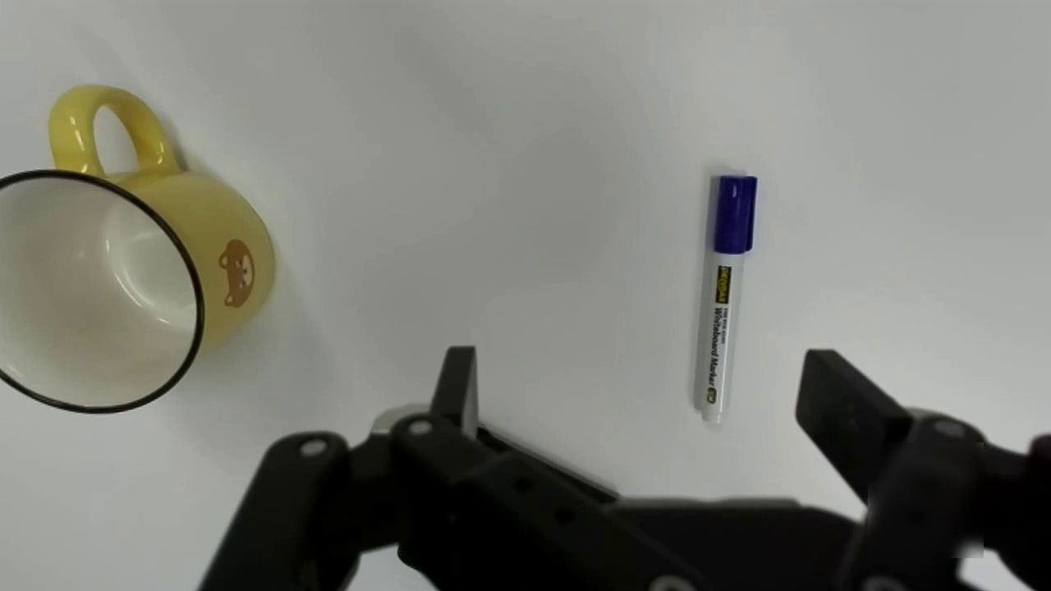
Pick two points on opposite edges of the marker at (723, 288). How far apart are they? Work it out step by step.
True size ≈ 13.0 cm
Opposite edges: (704, 419), (740, 177)
Apparent size = √((740 - 704)² + (419 - 177)²) = 245 px
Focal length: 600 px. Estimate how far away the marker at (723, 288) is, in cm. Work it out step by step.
Depth = focal length × true size / apparent size = 600 × 13.0 / 245 = 31.8 cm
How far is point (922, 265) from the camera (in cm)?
31.5
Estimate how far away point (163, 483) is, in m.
0.35
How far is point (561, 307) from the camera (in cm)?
32.0
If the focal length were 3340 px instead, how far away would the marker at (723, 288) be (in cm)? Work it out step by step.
Depth = focal length × true size / apparent size = 3340 × 13.0 / 245 = 177.2 cm
